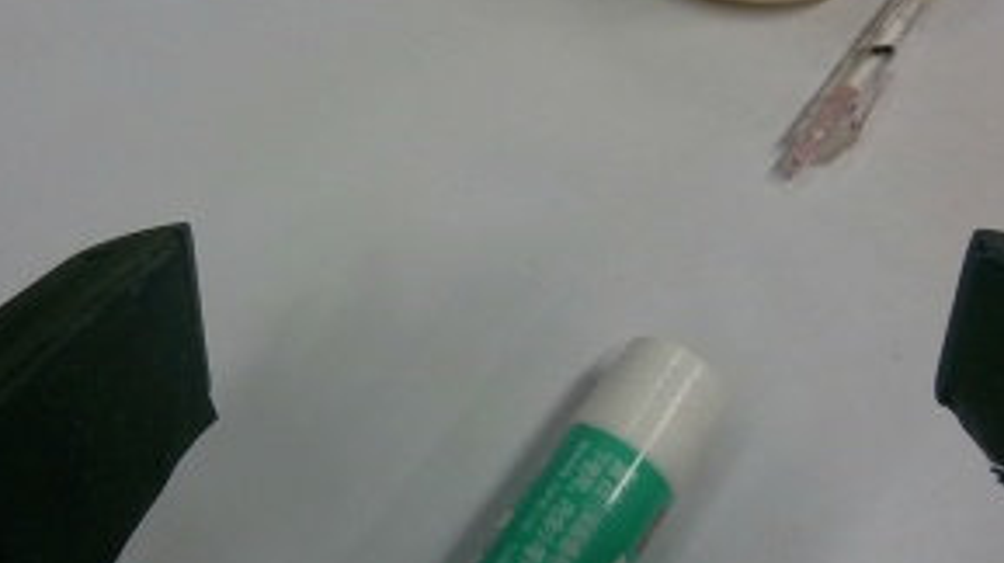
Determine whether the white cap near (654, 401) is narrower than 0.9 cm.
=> No
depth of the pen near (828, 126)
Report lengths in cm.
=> 22.3 cm
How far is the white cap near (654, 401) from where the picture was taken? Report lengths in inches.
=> 5.8 in
